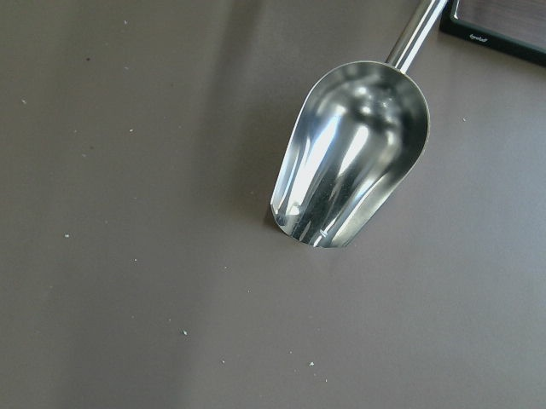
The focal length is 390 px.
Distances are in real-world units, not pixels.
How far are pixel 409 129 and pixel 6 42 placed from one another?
0.328m

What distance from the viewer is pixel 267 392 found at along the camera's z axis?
309 mm

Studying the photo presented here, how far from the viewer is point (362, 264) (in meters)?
0.328

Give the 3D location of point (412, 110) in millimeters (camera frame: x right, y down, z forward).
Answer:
(106, -71, 301)

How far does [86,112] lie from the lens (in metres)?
0.316

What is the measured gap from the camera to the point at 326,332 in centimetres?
31.9

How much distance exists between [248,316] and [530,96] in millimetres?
320

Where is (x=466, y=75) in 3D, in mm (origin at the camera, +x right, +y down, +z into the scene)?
(173, -115, 355)

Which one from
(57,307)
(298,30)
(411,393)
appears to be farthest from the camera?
(298,30)

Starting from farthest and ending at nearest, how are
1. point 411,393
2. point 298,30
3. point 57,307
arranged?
point 298,30 → point 411,393 → point 57,307

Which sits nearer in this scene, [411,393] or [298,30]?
[411,393]

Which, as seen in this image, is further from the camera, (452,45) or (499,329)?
(452,45)

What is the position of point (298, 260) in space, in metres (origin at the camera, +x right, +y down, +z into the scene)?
(0.020, 0.047, 0.322)

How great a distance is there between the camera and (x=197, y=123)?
1.065 feet

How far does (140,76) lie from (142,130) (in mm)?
46

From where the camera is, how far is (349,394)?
0.316 metres

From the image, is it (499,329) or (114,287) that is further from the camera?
(499,329)

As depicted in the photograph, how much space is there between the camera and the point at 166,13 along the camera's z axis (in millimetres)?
331

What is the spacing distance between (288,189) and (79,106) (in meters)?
0.180

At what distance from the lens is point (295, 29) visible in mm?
342

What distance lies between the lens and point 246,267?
317 mm

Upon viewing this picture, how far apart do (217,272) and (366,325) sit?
0.424ft

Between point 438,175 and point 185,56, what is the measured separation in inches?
9.39
